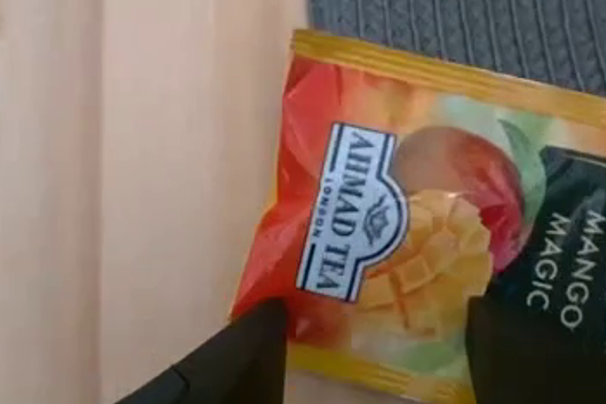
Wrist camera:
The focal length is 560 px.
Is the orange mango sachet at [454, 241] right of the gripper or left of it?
Right.
